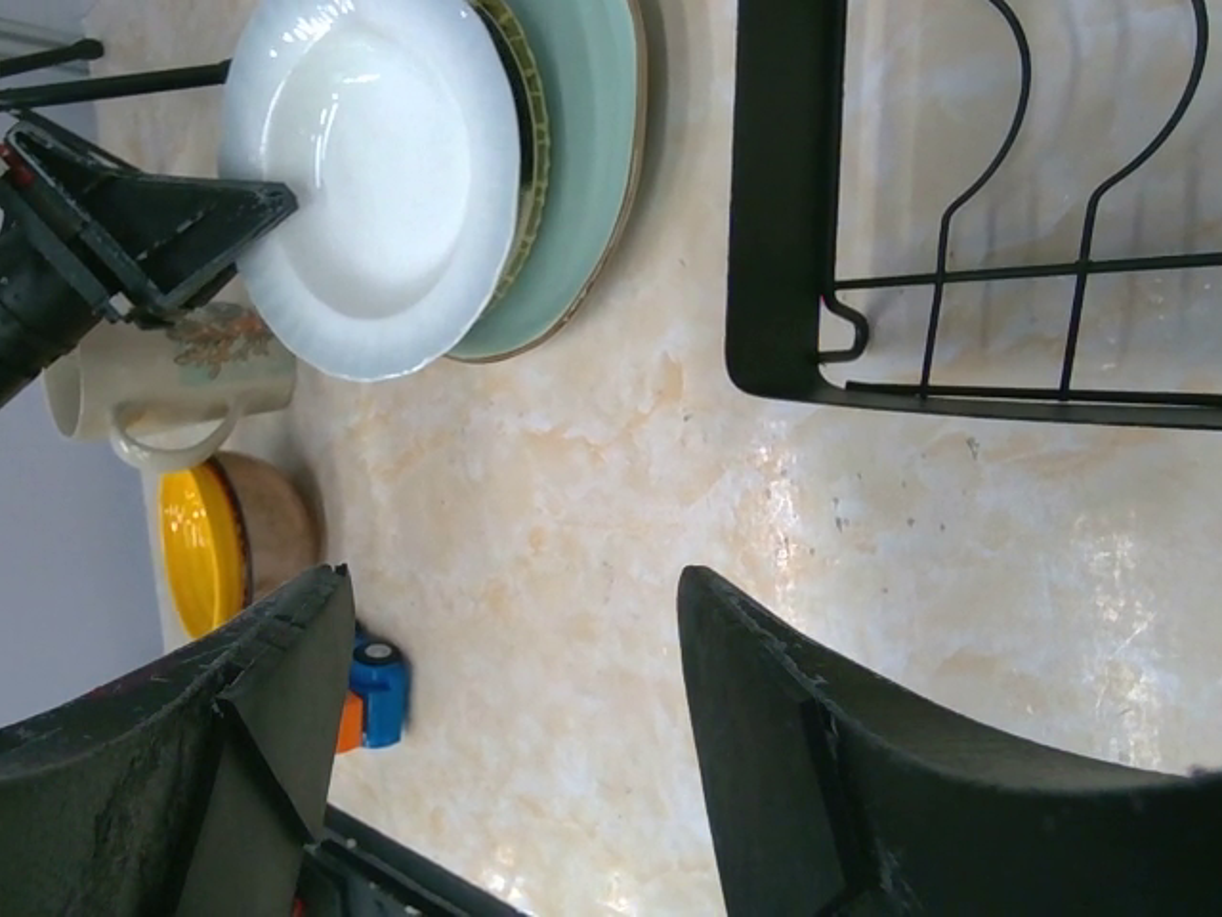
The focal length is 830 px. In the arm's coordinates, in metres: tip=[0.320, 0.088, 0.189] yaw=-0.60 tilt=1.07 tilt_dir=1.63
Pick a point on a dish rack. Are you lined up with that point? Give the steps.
Dish rack: at (785, 291)
Going straight down, the gripper lands at: (917, 492)
Offset right in the image ≈ -0.020 m
Offset up in the image ≈ 0.061 m
Image right, in the arm's axes = (cos(yaw), sin(yaw)) = (cos(-0.60), sin(-0.60)) = (0.825, -0.565)
Image up, in the arm's axes = (-sin(yaw), cos(yaw)) = (0.565, 0.825)
Move = offset right * image right + offset up * image up = -0.020 * (0.825, -0.565) + 0.061 * (0.565, 0.825) = (0.018, 0.062) m
Target = tip + move = (0.320, 0.088) + (0.018, 0.062) = (0.338, 0.150) m
Length of the move = sqrt(0.018^2 + 0.062^2) = 0.065 m
Lined up (within 0.02 m)? 0.065 >= 0.02, so no
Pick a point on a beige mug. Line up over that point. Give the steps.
Beige mug: at (163, 381)
Going straight down, the gripper lands at: (917, 492)
Offset right in the image ≈ -0.413 m
Offset up in the image ≈ 0.034 m
Image right, in the arm's axes = (cos(yaw), sin(yaw)) = (cos(-0.60), sin(-0.60)) = (0.825, -0.565)
Image up, in the arm's axes = (-sin(yaw), cos(yaw)) = (0.565, 0.825)
Move = offset right * image right + offset up * image up = -0.413 * (0.825, -0.565) + 0.034 * (0.565, 0.825) = (-0.322, 0.261) m
Target = tip + move = (0.320, 0.088) + (-0.322, 0.261) = (-0.002, 0.349) m
Length of the move = sqrt((-0.322)^2 + 0.261^2) = 0.414 m
Lined up to begin with (within 0.02 m)? 0.414 >= 0.02, so no
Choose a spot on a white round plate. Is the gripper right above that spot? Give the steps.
White round plate: at (371, 119)
Going straight down, the gripper lands at: (917, 492)
Offset right in the image ≈ -0.235 m
Offset up in the image ≈ 0.156 m
Image right, in the arm's axes = (cos(yaw), sin(yaw)) = (cos(-0.60), sin(-0.60)) = (0.825, -0.565)
Image up, in the arm's axes = (-sin(yaw), cos(yaw)) = (0.565, 0.825)
Move = offset right * image right + offset up * image up = -0.235 * (0.825, -0.565) + 0.156 * (0.565, 0.825) = (-0.106, 0.261) m
Target = tip + move = (0.320, 0.088) + (-0.106, 0.261) = (0.214, 0.349) m
Length of the move = sqrt((-0.106)^2 + 0.261^2) = 0.282 m
Lined up (within 0.02 m)? 0.282 >= 0.02, so no
